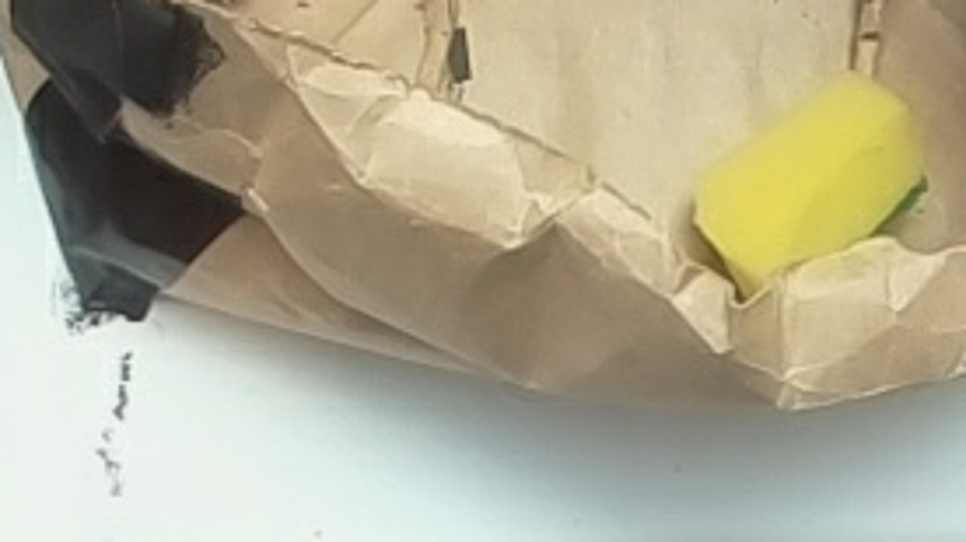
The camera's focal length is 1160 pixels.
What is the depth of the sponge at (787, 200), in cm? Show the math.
Actual span ≈ 5.4 cm
Edge pixels: (714, 250), (912, 118)
Span in pixels = √((912 − 714)² + (250 − 118)²) = 238 px
Distance = focal length × actual span ÷ span in pixels = 1160 × 5.4 ÷ 238 = 26.3 cm
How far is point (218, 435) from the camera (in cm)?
28.2
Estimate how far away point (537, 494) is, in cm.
27.9
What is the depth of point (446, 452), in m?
0.281
